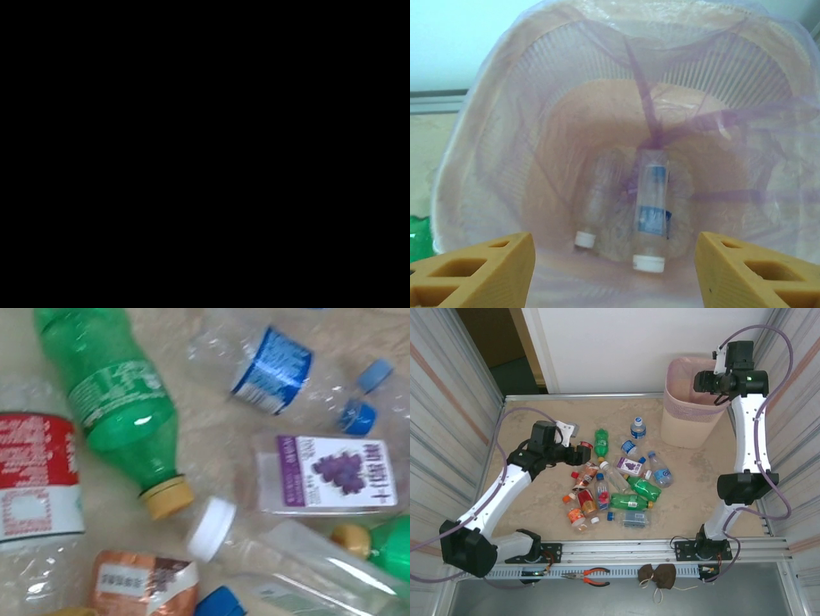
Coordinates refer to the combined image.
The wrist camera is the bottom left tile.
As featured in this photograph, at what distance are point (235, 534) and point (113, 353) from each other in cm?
13.3

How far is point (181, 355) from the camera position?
36.0cm

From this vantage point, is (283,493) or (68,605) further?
(283,493)

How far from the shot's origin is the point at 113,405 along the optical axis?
265 millimetres

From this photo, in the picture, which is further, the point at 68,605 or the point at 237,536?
the point at 237,536

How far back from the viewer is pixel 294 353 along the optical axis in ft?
1.05

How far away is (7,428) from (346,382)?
0.775 ft

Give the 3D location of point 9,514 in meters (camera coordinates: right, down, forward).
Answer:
(-0.094, 0.025, 0.224)

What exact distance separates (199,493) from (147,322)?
14.7 cm

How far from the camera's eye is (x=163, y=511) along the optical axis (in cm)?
27.0

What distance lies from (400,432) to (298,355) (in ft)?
0.41

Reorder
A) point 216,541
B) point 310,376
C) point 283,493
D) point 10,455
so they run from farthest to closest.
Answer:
point 310,376 > point 283,493 > point 216,541 > point 10,455

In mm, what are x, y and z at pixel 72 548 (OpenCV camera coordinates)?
(-68, 45, 237)

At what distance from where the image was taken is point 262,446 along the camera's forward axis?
0.31m

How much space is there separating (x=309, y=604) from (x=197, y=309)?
25.5 centimetres

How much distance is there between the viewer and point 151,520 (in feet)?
1.01

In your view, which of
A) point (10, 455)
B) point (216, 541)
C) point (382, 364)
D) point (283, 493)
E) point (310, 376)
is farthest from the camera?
point (382, 364)

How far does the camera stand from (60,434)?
24.7 cm

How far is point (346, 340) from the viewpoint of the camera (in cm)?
41.6

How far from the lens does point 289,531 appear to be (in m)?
0.28

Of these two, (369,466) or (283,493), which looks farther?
(369,466)

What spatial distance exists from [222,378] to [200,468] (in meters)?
0.07

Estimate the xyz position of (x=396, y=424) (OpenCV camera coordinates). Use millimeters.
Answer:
(167, -33, 370)
